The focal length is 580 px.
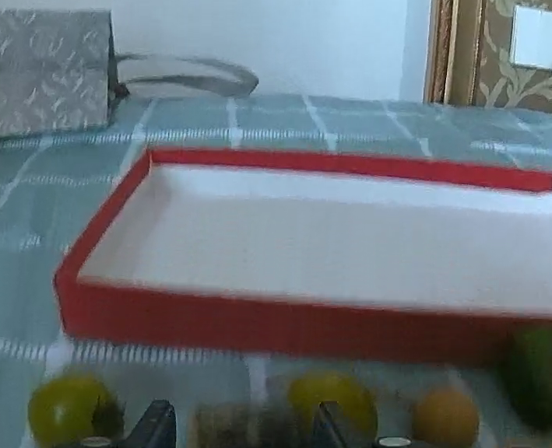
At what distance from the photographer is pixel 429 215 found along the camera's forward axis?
1.295 feet

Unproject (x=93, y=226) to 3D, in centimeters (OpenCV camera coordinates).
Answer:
(-9.6, 0.1, 29.7)

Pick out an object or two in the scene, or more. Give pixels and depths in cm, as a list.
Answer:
- red tray (328, 329): 24.2 cm

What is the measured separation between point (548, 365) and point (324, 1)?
0.705 m

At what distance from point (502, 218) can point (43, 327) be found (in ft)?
1.022

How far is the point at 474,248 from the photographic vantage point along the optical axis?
0.355 m

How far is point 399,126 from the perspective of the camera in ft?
2.005

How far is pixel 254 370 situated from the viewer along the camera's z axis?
0.807 ft

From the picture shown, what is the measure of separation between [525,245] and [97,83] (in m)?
0.404

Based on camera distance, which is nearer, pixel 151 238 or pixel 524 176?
pixel 151 238

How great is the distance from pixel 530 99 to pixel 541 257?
55.5 centimetres

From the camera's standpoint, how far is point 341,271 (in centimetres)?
32.5

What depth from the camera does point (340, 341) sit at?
245 millimetres

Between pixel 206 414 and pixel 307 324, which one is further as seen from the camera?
pixel 307 324

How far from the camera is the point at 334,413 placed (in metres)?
0.129

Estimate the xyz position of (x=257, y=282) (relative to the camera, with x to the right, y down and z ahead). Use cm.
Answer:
(-1.0, 3.1, 30.8)

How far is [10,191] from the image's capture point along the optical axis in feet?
1.359

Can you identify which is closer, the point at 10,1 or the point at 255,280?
the point at 255,280
